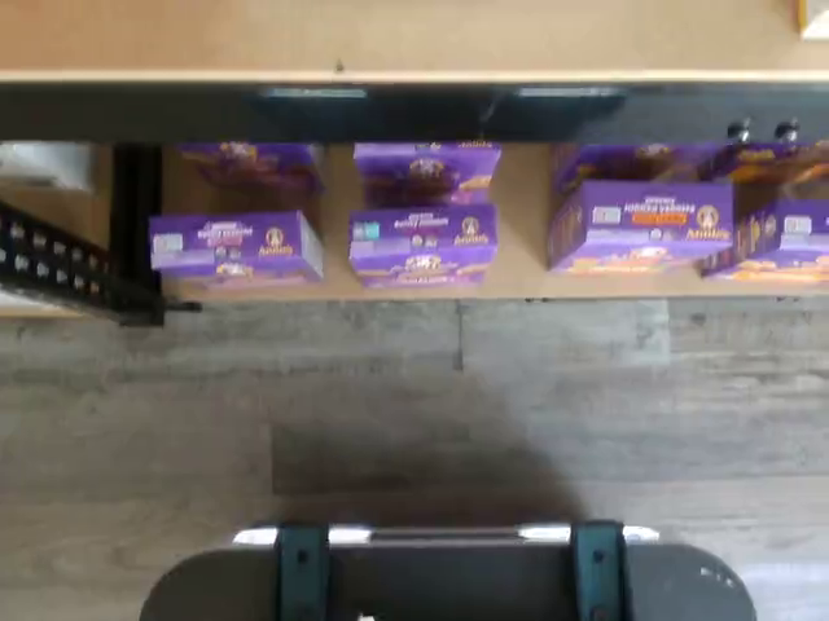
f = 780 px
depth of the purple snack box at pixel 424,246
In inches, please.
28.8 in
